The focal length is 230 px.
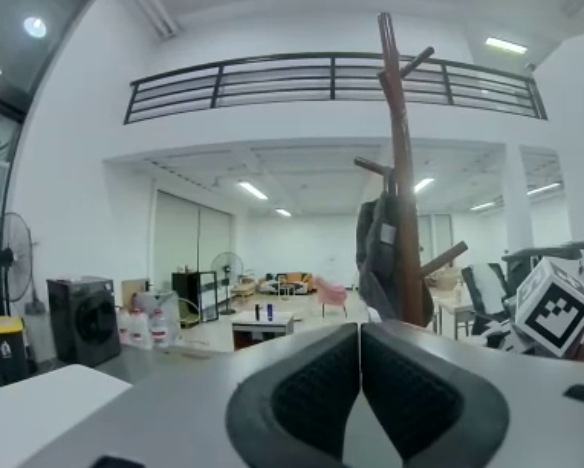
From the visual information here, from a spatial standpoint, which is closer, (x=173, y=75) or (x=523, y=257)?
(x=523, y=257)

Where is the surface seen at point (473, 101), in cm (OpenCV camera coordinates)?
(214.3, -165.1, 197.6)

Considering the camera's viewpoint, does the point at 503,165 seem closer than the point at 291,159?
Yes

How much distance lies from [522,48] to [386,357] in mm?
5030

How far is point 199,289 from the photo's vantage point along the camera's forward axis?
455.5 cm

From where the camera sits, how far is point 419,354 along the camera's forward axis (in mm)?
70

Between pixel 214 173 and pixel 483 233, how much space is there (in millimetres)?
6331

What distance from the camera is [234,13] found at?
2.719 m

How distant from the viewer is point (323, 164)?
3.313m

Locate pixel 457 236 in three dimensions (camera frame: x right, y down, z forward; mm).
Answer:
(4103, 135, 4809)

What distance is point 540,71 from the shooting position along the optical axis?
145.2 cm

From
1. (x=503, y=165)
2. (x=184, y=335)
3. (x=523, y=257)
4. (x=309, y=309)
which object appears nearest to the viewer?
(x=523, y=257)

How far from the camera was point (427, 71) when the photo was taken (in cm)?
210.4

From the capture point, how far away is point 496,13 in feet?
5.269

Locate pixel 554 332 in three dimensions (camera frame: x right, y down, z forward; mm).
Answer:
(236, 106, 122)

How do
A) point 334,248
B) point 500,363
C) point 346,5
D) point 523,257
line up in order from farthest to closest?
point 334,248 > point 346,5 > point 523,257 > point 500,363

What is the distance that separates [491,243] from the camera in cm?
447.8

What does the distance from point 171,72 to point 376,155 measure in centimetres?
310.6

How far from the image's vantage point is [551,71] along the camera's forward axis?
127.9cm

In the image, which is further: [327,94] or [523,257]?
[327,94]

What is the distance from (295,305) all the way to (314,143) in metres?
4.191

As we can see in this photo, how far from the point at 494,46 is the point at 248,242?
721.1 cm

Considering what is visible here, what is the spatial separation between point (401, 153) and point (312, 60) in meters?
2.884
